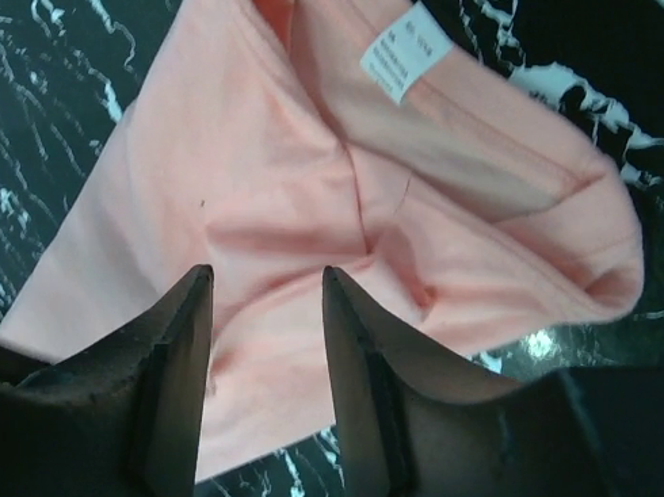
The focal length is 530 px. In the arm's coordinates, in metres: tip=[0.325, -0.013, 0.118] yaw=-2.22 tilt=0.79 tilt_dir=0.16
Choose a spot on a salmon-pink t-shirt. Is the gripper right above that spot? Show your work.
Salmon-pink t-shirt: at (262, 161)
Spot straight below the gripper: (405, 187)
Error right in the picture ≈ -0.068 m
Error up in the picture ≈ 0.002 m
Picture right, in the arm's axes = (cos(yaw), sin(yaw)) = (cos(-2.22), sin(-2.22)) = (-0.605, -0.797)
Picture up, in the arm's axes = (-sin(yaw), cos(yaw)) = (0.797, -0.605)
Move = error right × picture right + error up × picture up = -0.068 × (-0.605, -0.797) + 0.002 × (0.797, -0.605) = (0.043, 0.053) m
New position = tip + move = (0.325, -0.013) + (0.043, 0.053) = (0.368, 0.040) m
Length of the move = √(0.043² + 0.053²) = 0.068 m
Lined up (within 0.02 m)? 0.068 ≥ 0.02, so no
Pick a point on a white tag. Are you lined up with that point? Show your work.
White tag: at (412, 44)
Spot straight below the gripper: (405, 187)
Error right in the picture ≈ 0.000 m
Error up in the picture ≈ 0.058 m
Picture right, in the arm's axes = (cos(yaw), sin(yaw)) = (cos(-2.22), sin(-2.22)) = (-0.605, -0.797)
Picture up, in the arm's axes = (-sin(yaw), cos(yaw)) = (0.797, -0.605)
Move = error right × picture right + error up × picture up = 0.000 × (-0.605, -0.797) + 0.058 × (0.797, -0.605) = (0.046, -0.035) m
New position = tip + move = (0.325, -0.013) + (0.046, -0.035) = (0.371, -0.048) m
Length of the move = √(0.046² + (-0.035)²) = 0.058 m
Lined up (within 0.02 m)? 0.058 ≥ 0.02, so no
